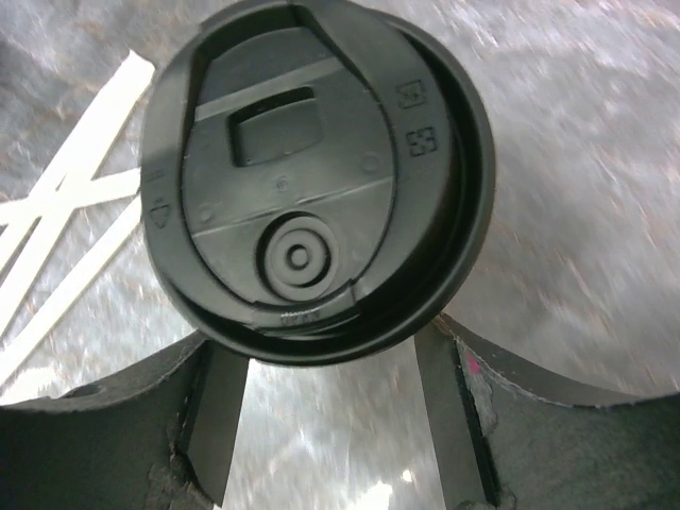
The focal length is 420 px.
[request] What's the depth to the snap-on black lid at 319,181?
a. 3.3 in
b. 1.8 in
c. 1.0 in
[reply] a.
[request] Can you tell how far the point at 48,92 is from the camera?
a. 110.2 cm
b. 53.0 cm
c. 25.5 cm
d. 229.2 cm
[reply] c.
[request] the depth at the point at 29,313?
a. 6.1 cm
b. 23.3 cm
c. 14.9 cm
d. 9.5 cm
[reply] b.
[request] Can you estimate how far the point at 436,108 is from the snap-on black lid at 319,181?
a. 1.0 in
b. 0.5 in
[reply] a.
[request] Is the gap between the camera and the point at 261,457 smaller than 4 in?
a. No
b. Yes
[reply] a.
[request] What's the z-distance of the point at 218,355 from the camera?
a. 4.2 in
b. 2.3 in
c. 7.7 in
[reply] a.
